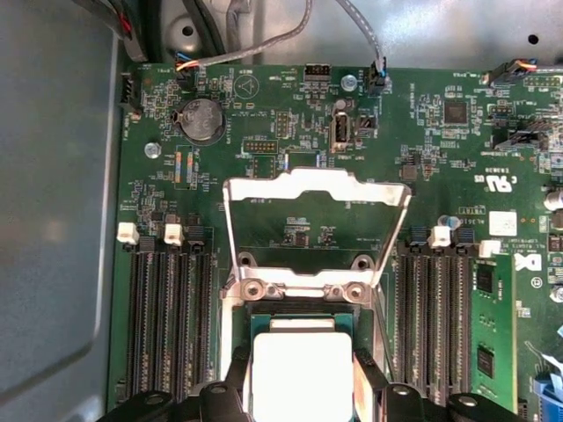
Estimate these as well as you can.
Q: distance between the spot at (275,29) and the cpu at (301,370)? 17.2 cm
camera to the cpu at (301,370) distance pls 14.4 cm
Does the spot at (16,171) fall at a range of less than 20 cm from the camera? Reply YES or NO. YES
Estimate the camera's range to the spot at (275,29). 18.8 cm
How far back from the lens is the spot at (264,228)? 16.6 cm
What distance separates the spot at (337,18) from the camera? 18.6 cm
